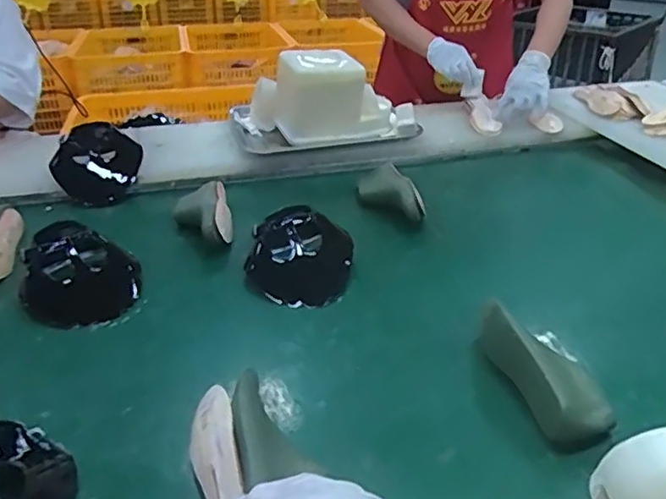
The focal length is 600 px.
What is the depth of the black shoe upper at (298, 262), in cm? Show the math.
Edges: (244, 263), (352, 263)
True size ≈ 16.1 cm
Size in the image = 352 − 244 = 108 px
Distance = focal length × true size / size in the image = 600 × 16.1 / 108 = 89.4 cm
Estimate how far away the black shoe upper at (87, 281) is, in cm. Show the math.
Edges: (21, 281), (142, 280)
True size ≈ 17.6 cm
Size in the image = √((142 − 21)² + (281 − 280)²) = 121 px
Distance = focal length × true size / size in the image = 600 × 17.6 / 121 = 87.3 cm
